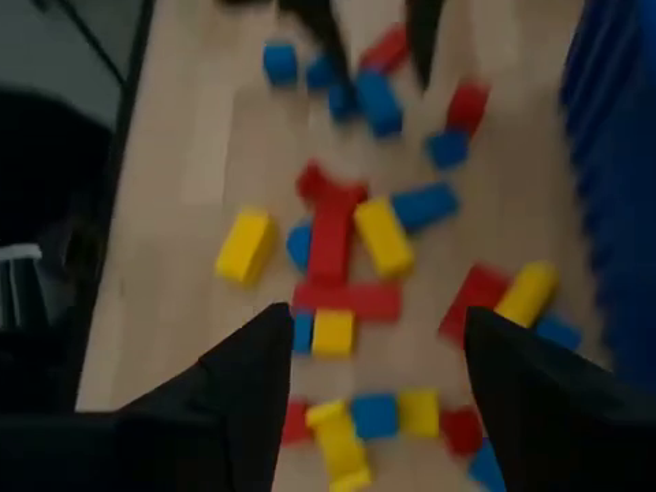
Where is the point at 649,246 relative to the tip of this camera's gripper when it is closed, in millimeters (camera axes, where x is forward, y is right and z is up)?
(147, 178, 18)

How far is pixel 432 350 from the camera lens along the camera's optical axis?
35.9cm

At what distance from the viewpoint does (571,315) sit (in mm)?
351

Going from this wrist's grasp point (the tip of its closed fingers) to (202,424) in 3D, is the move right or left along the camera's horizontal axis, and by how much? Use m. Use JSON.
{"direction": "left", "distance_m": 0.027}

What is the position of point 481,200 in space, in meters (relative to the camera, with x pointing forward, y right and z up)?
(0.397, 0.139, 0.041)

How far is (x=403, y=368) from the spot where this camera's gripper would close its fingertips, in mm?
267

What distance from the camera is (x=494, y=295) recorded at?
1.138 feet

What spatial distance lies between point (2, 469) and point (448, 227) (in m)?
0.384

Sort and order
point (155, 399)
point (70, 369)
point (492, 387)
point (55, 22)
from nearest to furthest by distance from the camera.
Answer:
point (155, 399)
point (492, 387)
point (70, 369)
point (55, 22)

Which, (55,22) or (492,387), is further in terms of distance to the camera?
(55,22)

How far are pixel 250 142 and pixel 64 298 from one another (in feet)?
0.766

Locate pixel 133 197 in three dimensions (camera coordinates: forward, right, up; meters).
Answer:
(0.460, -0.202, 0.050)

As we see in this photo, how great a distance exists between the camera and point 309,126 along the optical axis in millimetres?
456

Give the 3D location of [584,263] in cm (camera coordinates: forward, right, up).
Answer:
(36.4, 21.3, -1.4)

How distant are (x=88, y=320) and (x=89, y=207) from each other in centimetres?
11.4

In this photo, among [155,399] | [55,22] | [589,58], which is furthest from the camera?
[55,22]

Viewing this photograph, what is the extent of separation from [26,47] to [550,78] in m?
1.857

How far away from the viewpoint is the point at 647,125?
0.816 feet

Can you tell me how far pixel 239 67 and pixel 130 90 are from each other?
0.132m

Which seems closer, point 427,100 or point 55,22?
point 427,100

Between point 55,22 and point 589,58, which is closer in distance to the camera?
point 589,58

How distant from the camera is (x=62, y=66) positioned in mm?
1547

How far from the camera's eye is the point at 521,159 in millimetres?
405

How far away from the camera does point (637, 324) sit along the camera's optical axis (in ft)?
0.914

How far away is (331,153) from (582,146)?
0.731 ft

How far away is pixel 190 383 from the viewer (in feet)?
0.218

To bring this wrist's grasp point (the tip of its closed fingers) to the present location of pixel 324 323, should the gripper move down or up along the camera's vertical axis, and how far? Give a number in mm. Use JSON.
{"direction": "down", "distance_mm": 42}
